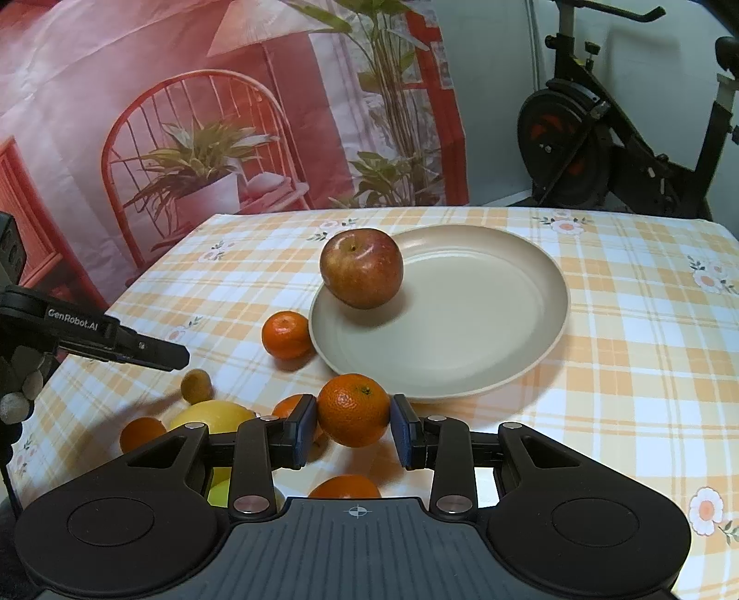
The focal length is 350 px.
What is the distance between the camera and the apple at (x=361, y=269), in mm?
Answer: Depth: 249 mm.
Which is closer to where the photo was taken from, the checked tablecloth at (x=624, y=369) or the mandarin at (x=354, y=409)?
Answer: Looks like the mandarin.
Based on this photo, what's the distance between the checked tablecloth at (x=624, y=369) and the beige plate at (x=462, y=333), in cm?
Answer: I get 12.3 cm.
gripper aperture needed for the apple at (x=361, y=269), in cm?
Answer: Around 6.4 cm, I'd say.
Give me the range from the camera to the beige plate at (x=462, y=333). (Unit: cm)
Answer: 24.1 cm from the camera.
